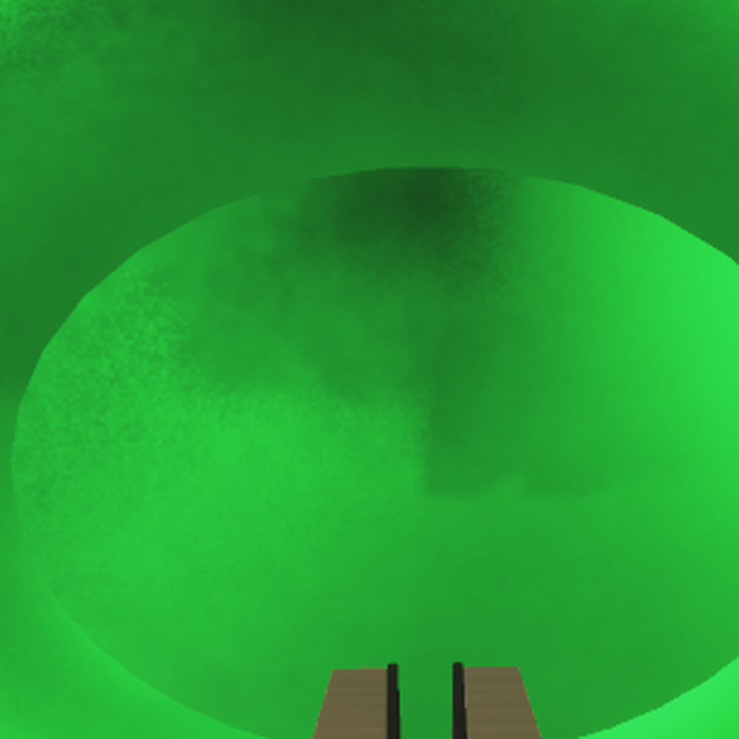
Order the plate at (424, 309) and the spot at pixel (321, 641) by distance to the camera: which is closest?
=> The plate at (424, 309), it seems.
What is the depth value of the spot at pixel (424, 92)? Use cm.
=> The camera is 9.7 cm from the spot at pixel (424, 92).
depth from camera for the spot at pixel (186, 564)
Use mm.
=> 143 mm or so.
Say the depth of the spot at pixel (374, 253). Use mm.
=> Around 112 mm.
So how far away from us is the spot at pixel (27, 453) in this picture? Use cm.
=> Approximately 13.1 cm.
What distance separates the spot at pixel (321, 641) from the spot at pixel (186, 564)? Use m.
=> Looks like 0.025 m.
